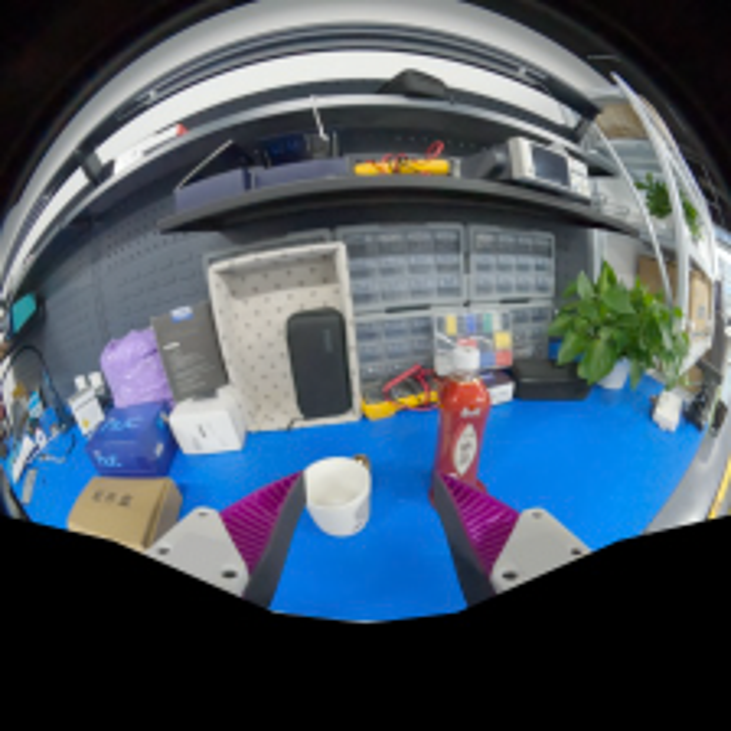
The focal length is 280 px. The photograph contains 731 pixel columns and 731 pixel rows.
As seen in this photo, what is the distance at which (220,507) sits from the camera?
0.376 meters

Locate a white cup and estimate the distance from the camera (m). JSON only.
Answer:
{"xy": [337, 497], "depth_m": 0.379}

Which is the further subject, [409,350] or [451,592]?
[409,350]

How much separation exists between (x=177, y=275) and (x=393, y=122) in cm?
70.4

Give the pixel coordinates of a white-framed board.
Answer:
(285, 334)

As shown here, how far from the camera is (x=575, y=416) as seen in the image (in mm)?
495

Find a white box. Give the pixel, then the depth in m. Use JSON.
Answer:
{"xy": [207, 425], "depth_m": 0.487}

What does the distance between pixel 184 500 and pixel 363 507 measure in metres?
0.331

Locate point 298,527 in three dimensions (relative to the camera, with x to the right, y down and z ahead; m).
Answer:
(-0.098, 0.231, 0.349)

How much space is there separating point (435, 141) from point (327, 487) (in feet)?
2.815

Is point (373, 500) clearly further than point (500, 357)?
No

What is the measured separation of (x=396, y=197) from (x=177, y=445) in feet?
2.425

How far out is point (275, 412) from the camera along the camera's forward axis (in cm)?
61.5

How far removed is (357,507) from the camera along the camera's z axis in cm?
30.0

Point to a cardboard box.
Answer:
(125, 510)

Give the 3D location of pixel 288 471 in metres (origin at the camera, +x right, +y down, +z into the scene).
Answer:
(-0.137, 0.188, 0.461)

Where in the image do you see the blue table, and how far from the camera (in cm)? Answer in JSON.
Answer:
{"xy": [556, 484], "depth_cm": 34.8}

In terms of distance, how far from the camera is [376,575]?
27.0cm

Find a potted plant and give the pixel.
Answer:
(615, 324)

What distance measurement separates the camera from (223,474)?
45.2 centimetres

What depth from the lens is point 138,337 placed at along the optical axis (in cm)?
49.5

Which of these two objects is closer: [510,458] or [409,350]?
[510,458]

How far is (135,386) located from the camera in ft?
1.637
